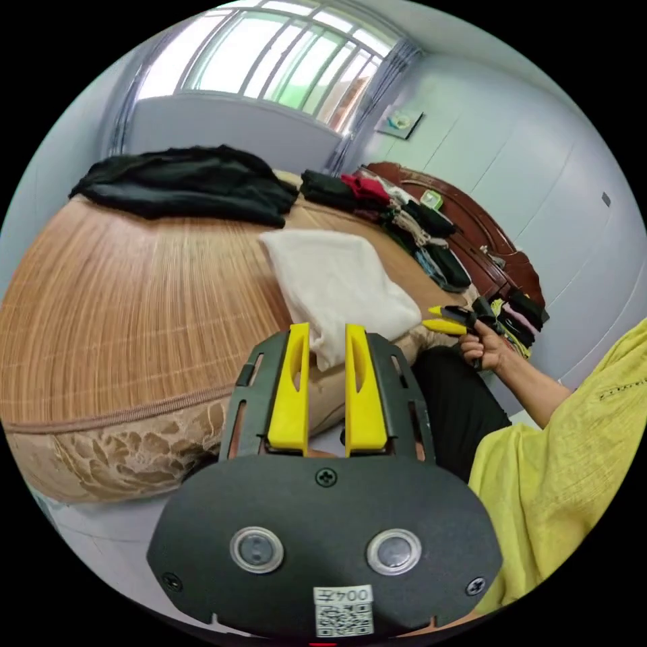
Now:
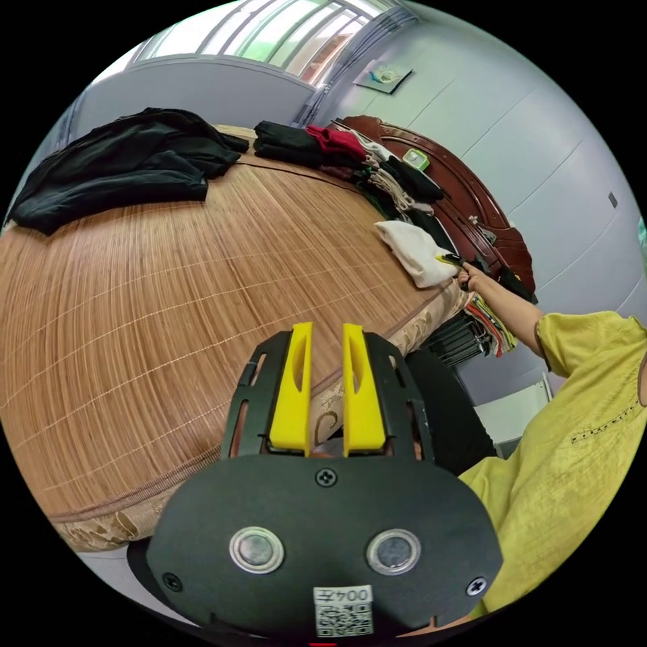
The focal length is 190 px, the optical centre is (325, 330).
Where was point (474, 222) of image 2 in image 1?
[485, 251]
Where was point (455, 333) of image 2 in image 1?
hidden
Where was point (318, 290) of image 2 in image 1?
hidden
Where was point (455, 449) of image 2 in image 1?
[472, 406]
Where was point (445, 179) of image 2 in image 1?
[457, 215]
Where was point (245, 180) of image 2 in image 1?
[303, 218]
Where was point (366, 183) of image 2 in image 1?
[391, 224]
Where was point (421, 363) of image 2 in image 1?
[439, 349]
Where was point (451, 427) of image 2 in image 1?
[466, 391]
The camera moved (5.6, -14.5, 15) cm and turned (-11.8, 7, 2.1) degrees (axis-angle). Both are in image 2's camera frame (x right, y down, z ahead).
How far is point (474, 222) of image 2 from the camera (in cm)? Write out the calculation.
Same point in image 1: (485, 251)
Lens distortion: too large to triangulate
Depth ≈ 98.8 cm
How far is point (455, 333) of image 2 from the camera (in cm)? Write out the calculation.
Same point in image 1: hidden, so can't triangulate
Depth ≈ 109.8 cm
